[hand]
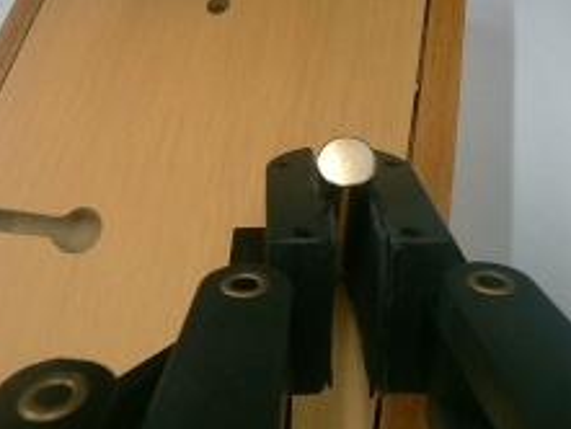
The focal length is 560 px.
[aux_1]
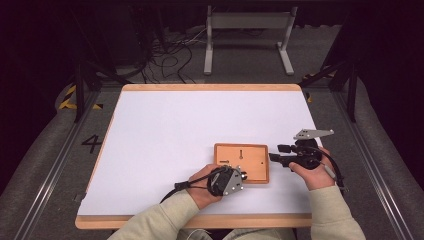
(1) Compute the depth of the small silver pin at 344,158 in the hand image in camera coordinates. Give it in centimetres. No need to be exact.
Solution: 10 cm from the camera.
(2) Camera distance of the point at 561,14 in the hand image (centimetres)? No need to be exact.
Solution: Roughly 15 cm.
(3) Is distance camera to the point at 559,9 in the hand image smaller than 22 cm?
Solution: Yes.
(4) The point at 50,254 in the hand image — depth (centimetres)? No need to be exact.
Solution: It's 13 cm away.
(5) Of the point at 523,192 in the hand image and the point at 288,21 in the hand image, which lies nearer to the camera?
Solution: That's the point at 523,192 in the hand image.
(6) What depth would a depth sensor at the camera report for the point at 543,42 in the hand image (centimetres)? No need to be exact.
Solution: About 15 cm from the camera.
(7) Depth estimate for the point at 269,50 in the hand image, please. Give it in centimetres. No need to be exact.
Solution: Around 15 cm.
